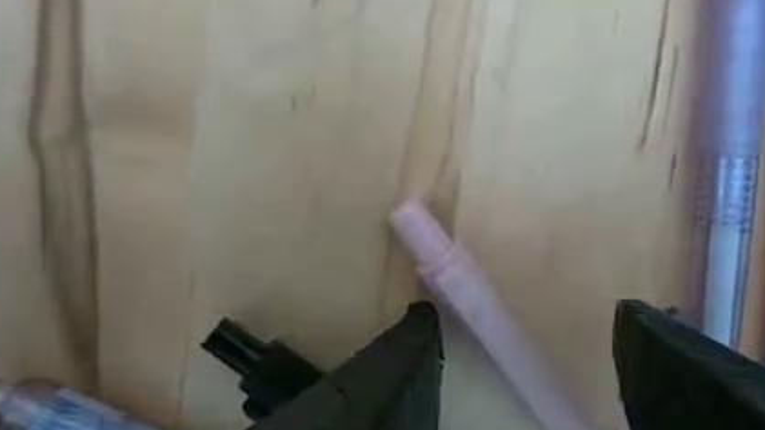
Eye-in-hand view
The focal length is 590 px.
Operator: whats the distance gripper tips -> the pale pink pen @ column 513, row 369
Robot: 0.9 cm
